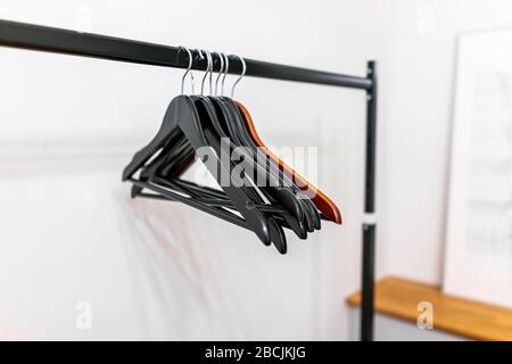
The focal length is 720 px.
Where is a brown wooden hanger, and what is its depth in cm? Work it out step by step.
Position in the image: (292, 173)
Opposite edges: (236, 101), (340, 223)
Size in pixels = sqrt((340 - 236)^2 + (223 - 101)^2) = 160 px
Real size: about 25.4 cm
Depth = focal length * real size / size in pixels = 720 * 25.4 / 160 = 114.3 cm
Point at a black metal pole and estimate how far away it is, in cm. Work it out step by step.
Position in the image: (370, 214)
Opposite edges: (365, 339), (372, 61)
Size in pixels = sqrt((372 - 365)^2 + (339 - 61)^2) = 278 px
Real size: about 64.0 cm
Depth = focal length * real size / size in pixels = 720 * 64.0 / 278 = 165.8 cm
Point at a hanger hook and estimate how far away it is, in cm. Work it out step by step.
Position in the image: (188, 69)
Opposite edges: (182, 92), (187, 48)
Size in pixels = sqrt((187 - 182)^2 + (92 - 48)^2) = 44 px
Real size: about 7.3 cm
Depth = focal length * real size / size in pixels = 720 * 7.3 / 44 = 119.5 cm
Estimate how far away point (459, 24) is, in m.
1.993
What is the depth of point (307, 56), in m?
1.841
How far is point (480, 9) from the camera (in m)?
1.941
